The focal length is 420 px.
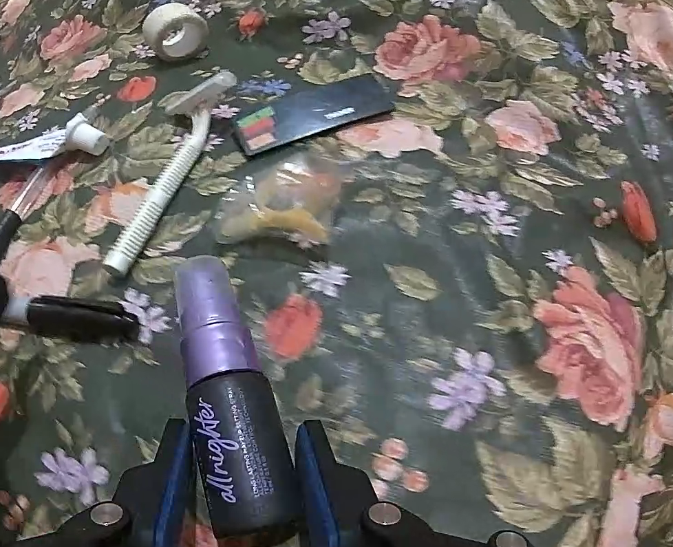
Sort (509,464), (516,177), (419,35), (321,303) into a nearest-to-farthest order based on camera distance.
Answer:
(509,464), (321,303), (516,177), (419,35)

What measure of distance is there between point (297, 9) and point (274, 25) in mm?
18

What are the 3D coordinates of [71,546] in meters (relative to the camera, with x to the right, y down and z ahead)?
(-0.044, 0.047, 0.051)

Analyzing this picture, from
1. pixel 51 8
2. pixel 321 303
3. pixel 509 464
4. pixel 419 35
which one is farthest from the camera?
pixel 51 8

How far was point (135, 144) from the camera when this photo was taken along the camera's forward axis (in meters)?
0.189

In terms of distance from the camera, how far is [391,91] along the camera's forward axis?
0.208 meters

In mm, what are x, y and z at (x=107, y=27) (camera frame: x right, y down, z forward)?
(-164, -203, 259)

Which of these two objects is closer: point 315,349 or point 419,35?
point 315,349

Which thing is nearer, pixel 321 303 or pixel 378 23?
pixel 321 303

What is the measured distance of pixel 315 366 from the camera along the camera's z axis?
0.133m

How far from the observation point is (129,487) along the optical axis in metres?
0.073

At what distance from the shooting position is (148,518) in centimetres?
6.4

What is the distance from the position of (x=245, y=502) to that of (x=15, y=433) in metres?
0.104

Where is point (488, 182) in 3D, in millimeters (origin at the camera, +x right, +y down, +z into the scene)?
(66, -40, 172)

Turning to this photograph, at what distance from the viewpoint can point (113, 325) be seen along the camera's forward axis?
135 mm

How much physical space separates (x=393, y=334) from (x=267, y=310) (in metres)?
0.044

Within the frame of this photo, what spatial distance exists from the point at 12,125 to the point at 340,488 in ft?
0.997

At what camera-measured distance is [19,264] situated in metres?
0.156

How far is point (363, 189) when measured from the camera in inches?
6.70

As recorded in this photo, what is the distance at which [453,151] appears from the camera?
0.183 metres

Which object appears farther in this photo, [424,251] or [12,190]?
[12,190]

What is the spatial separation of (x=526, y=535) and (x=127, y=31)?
37.1 cm
